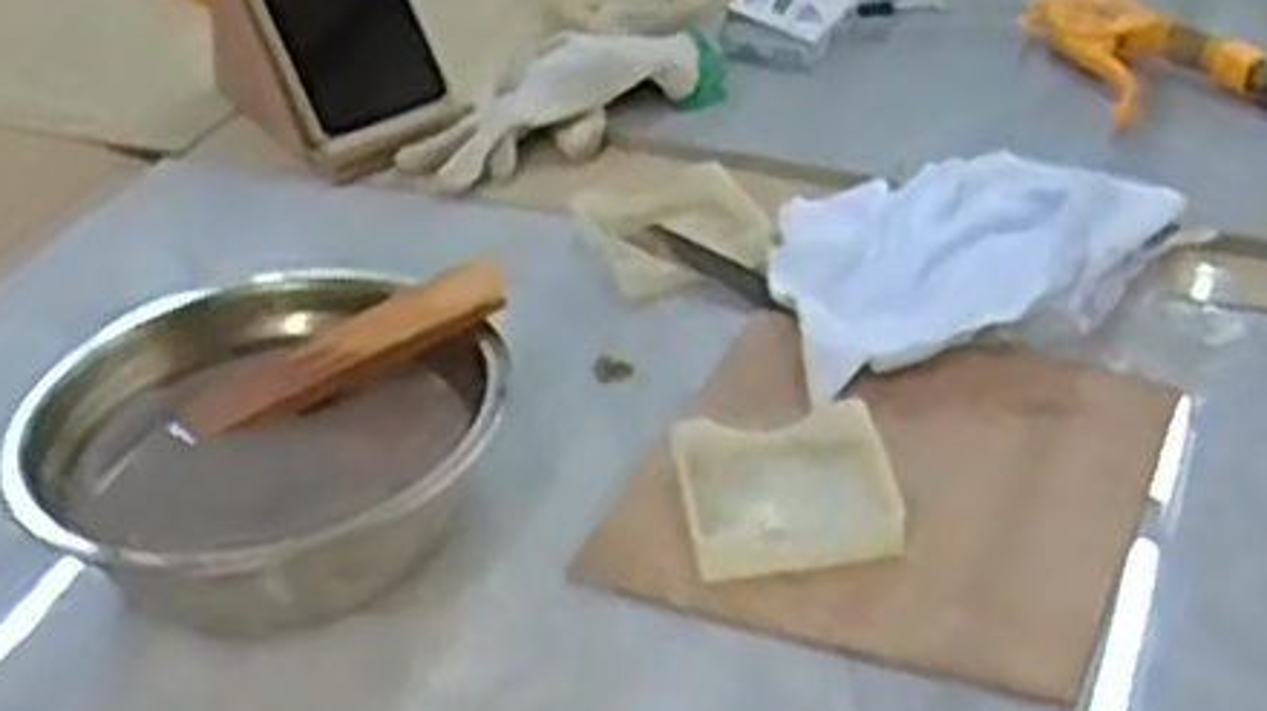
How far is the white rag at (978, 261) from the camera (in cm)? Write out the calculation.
Opposite edges: (784, 304), (1186, 198)
Real size ~ 18.1 cm
Size in the image = sqrt((1186 - 784)**2 + (304 - 198)**2) = 416 px
Focal length ~ 1790 px
Distance = focal length * real size / size in the image = 1790 * 18.1 / 416 = 77.9 cm
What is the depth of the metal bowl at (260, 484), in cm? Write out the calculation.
Opposite edges: (0, 449), (488, 449)
Real size ~ 18.1 cm
Size in the image = 488 - 0 = 488 px
Distance = focal length * real size / size in the image = 1790 * 18.1 / 488 = 66.4 cm
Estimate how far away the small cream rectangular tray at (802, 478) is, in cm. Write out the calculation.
Opposite edges: (682, 505), (894, 474)
Real size ~ 8.0 cm
Size in the image = sqrt((894 - 682)**2 + (505 - 474)**2) = 214 px
Distance = focal length * real size / size in the image = 1790 * 8.0 / 214 = 66.9 cm
